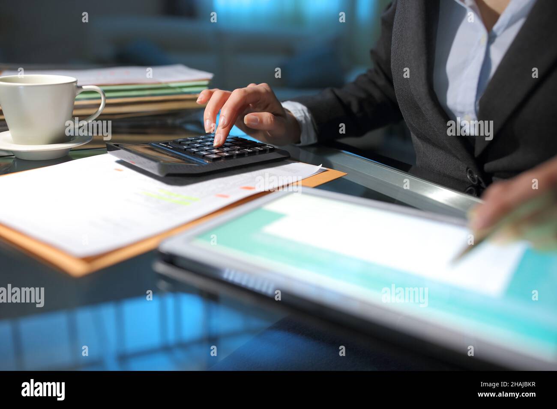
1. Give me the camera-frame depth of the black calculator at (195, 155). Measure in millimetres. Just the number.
637
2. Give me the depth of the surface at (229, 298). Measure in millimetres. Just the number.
451
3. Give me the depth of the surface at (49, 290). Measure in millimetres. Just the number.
454
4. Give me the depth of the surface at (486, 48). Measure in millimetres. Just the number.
740
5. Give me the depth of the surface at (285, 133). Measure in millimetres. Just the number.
765
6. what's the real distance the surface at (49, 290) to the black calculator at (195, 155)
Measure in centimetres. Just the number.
22.7
